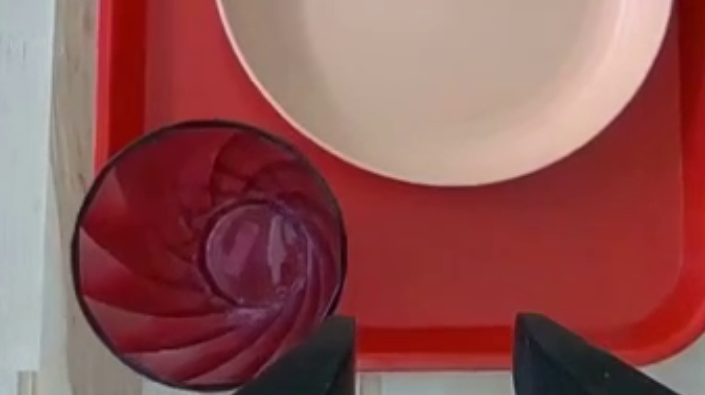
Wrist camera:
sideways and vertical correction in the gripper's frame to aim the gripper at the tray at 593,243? 11.4cm right, 8.9cm down
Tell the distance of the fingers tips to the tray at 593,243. roughly 31.5cm
